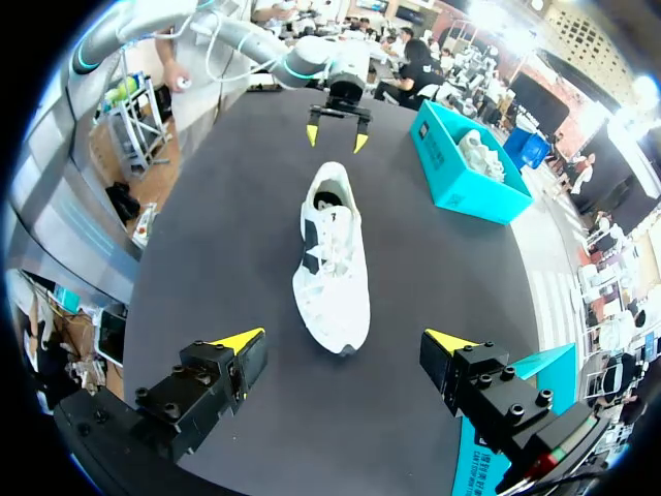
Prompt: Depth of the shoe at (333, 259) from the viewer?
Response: About 291 millimeters.

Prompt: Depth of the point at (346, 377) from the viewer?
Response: About 297 millimeters.

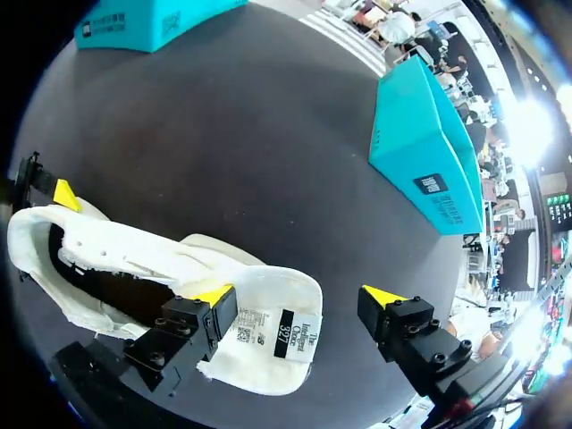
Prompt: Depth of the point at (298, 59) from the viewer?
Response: About 248 millimeters.

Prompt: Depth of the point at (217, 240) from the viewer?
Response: About 171 millimeters.

